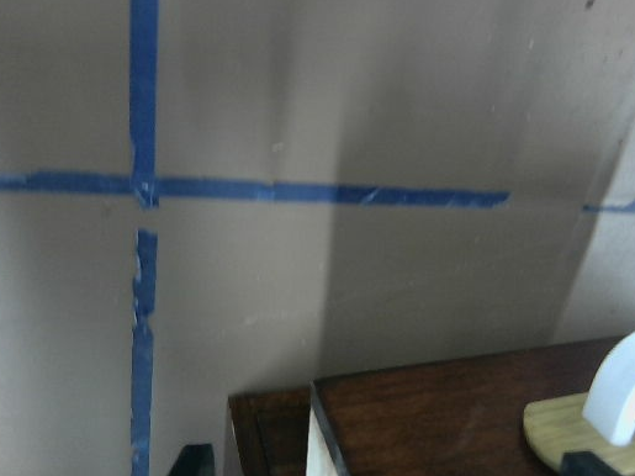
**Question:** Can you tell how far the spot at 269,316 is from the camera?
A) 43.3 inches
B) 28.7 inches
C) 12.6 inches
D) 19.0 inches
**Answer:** C

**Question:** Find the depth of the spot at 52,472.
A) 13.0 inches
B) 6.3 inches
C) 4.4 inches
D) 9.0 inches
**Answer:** A

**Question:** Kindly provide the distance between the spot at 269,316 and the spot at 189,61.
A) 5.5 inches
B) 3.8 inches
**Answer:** A

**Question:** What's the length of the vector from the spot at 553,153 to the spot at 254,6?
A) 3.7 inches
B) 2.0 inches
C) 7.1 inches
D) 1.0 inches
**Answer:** C

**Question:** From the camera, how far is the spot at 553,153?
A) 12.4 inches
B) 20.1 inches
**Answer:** A

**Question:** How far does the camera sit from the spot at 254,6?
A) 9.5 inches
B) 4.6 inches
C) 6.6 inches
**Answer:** A

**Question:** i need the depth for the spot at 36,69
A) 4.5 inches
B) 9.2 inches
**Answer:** B

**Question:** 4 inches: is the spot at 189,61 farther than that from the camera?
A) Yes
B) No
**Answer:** A

